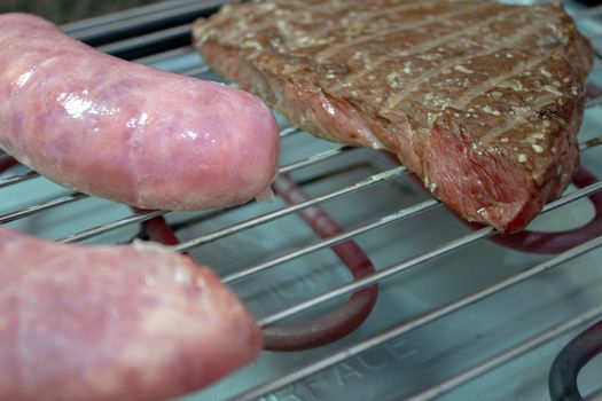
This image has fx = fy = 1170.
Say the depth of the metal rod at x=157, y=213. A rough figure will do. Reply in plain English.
I'd estimate 0.38 m.
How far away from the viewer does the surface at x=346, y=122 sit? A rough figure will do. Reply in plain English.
Looks like 0.40 m.
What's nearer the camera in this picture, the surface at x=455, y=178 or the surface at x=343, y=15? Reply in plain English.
The surface at x=455, y=178 is in front.
